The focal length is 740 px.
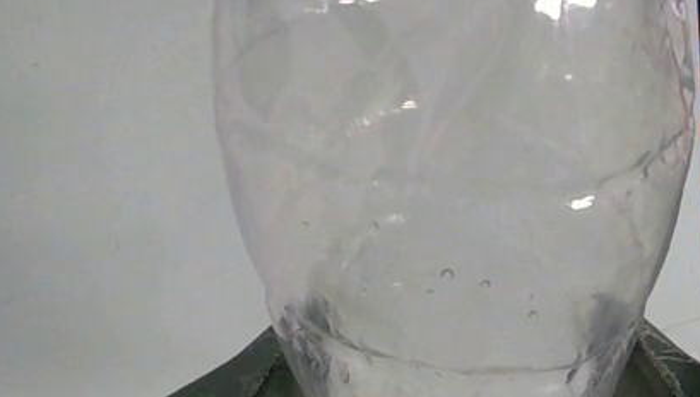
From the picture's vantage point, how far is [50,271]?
1.412ft

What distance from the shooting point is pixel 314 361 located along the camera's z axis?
0.111 metres

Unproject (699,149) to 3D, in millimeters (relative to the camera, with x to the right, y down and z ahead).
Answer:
(168, -24, 332)

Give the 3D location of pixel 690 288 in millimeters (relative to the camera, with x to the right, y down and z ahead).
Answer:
(167, 44, 337)

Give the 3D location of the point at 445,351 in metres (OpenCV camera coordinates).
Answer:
(0.014, 0.022, 0.104)

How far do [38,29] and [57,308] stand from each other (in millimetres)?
149

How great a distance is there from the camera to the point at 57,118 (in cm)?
42.4

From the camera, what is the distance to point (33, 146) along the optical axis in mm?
429

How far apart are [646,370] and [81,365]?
0.384 metres

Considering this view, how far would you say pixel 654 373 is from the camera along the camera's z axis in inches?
3.76

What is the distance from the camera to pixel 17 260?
1.428 ft

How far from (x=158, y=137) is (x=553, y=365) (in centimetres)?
33.5

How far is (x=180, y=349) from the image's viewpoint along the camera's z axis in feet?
1.353

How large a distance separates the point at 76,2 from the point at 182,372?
0.664ft

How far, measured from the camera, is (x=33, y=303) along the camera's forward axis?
43.4 cm

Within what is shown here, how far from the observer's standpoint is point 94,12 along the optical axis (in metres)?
0.415

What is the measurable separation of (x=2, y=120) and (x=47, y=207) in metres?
0.052
